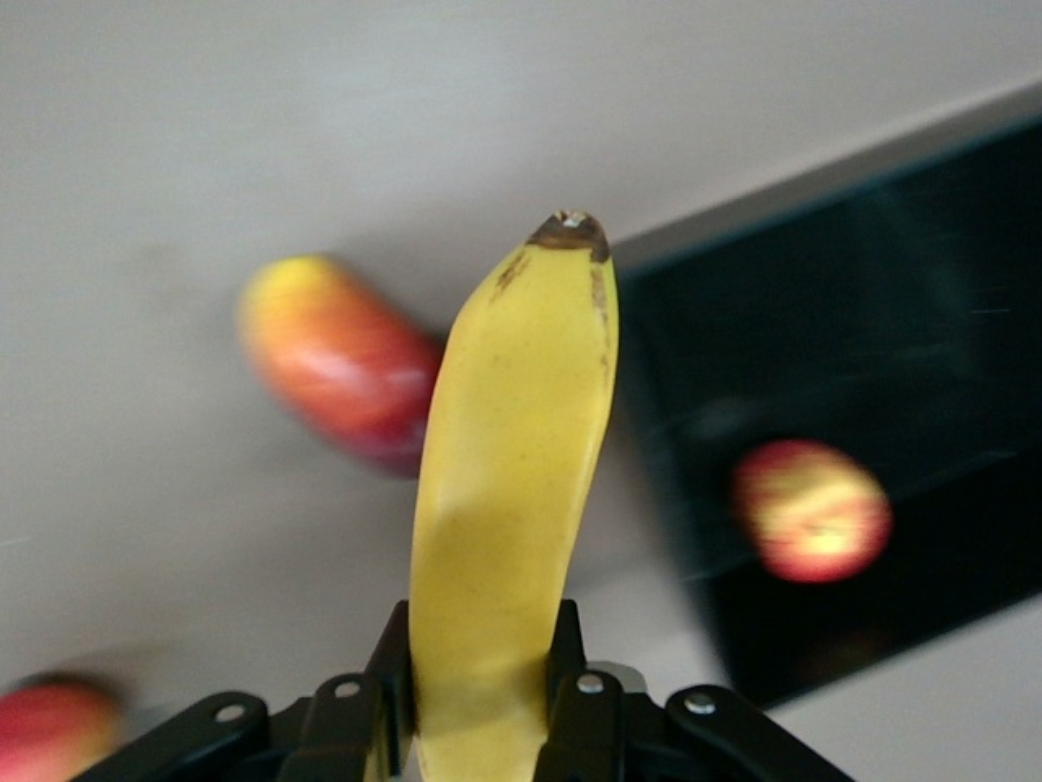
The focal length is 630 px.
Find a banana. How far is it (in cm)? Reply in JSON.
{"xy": [526, 378], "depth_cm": 12.0}
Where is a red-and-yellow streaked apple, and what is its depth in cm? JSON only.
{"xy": [59, 724], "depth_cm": 32.1}
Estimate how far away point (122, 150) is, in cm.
27.8
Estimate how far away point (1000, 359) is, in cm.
38.4
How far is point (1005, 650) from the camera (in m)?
0.47
